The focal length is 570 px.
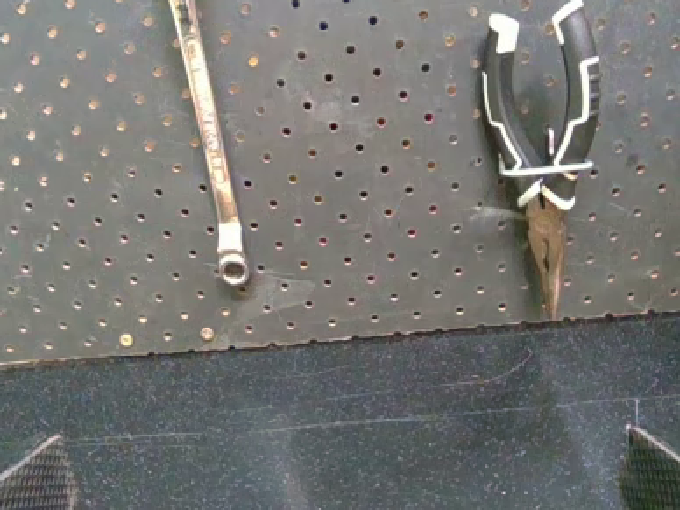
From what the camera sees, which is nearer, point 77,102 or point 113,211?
point 77,102

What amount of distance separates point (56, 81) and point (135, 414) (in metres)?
0.189

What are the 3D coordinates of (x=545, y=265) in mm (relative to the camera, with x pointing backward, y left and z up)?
(-326, -118, -6)

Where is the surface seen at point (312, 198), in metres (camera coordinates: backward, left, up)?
(-0.327, 0.016, 0.032)

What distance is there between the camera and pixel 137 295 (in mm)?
348

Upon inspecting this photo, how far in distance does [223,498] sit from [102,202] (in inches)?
7.03

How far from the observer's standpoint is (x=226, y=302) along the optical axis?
349 millimetres

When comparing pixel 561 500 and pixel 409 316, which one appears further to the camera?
pixel 409 316

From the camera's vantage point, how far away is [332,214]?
0.330m

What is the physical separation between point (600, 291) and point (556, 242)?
5.8 cm

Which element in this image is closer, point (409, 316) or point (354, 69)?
point (354, 69)

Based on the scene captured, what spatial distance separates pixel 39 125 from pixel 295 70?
0.480ft

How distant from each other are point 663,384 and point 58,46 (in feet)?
1.204

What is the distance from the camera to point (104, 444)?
30.2 cm

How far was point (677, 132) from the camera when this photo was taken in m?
0.314

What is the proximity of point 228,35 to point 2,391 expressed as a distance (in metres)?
0.255

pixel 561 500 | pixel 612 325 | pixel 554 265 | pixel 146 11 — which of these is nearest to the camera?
pixel 561 500

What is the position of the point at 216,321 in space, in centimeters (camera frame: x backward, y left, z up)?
(-35.3, 7.7, -4.1)

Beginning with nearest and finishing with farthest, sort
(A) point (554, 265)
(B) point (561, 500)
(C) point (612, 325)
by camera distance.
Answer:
(B) point (561, 500) < (A) point (554, 265) < (C) point (612, 325)

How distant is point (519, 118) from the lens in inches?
12.24

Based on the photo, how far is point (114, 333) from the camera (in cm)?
35.7

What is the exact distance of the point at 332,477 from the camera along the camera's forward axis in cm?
27.1

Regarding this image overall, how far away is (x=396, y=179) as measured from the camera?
0.323m
